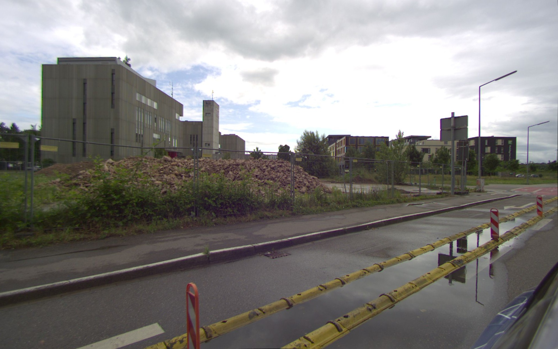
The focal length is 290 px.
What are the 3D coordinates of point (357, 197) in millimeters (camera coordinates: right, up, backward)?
(3566, -1087, -12518)

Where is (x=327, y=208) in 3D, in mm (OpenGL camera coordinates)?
(1921, -1319, -10529)

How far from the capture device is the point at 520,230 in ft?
25.1

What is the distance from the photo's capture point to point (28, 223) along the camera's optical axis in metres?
5.64

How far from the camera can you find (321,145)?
52.8 metres

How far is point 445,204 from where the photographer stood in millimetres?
13396

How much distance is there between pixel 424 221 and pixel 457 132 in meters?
11.9

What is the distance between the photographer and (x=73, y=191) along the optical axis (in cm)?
668

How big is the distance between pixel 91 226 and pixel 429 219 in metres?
10.1

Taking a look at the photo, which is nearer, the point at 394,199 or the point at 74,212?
the point at 74,212

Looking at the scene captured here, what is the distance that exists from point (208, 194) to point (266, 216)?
186 centimetres

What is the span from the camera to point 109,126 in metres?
63.6

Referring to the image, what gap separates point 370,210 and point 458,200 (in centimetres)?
755

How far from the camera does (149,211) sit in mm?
7276

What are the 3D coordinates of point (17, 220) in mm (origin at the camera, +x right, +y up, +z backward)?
(-5044, -936, -5642)

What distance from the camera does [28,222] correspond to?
222 inches

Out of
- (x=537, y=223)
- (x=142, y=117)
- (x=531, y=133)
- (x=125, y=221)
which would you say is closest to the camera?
(x=125, y=221)

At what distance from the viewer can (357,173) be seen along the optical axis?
38.7m

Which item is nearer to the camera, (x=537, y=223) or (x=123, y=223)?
(x=123, y=223)

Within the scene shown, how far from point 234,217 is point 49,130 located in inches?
2955

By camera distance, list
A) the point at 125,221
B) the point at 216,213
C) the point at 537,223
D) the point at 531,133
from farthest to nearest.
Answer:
1. the point at 531,133
2. the point at 537,223
3. the point at 216,213
4. the point at 125,221

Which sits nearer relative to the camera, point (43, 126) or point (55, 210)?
point (55, 210)

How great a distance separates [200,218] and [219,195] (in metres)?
1.07
